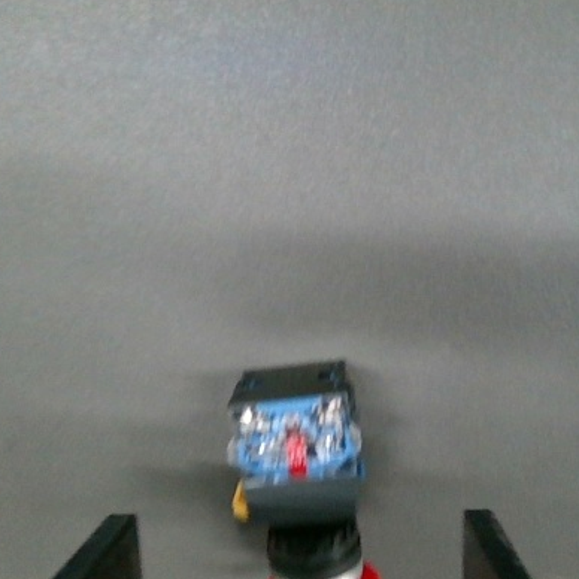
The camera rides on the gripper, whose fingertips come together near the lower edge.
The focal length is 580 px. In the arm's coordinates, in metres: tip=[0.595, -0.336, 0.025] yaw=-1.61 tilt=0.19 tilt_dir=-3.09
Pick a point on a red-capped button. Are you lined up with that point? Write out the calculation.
Red-capped button: pixel (302, 461)
Going straight down, the gripper lands at: (304, 551)
Offset right in the image ≈ 0.000 m
Offset up in the image ≈ 0.028 m
Image right, in the arm's axes = (cos(yaw), sin(yaw)) = (cos(-1.61), sin(-1.61)) = (-0.039, -0.999)
Image up, in the arm's axes = (-sin(yaw), cos(yaw)) = (0.999, -0.039)
Move = offset right × image right + offset up × image up = 0.000 × (-0.039, -0.999) + 0.028 × (0.999, -0.039) = (0.028, -0.001) m
Target = tip + move = (0.595, -0.336) + (0.028, -0.001) = (0.623, -0.337) m
Distance to move = √(0.028² + (-0.001)²) = 0.028 m
Lined up (within 0.02 m)? 0.028 ≥ 0.02, so no
